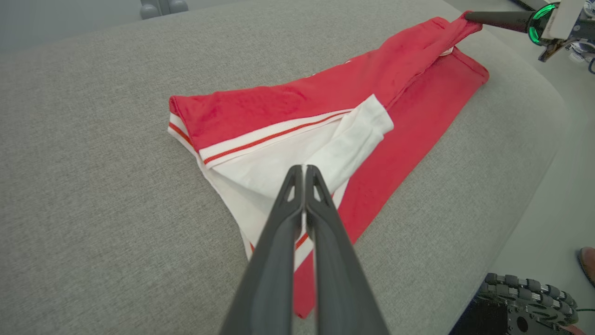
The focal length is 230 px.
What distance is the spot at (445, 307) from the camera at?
7.7 inches
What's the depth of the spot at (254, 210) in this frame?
6.8 inches
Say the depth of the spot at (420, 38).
12.7 inches
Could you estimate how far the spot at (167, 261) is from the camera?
6.1 inches
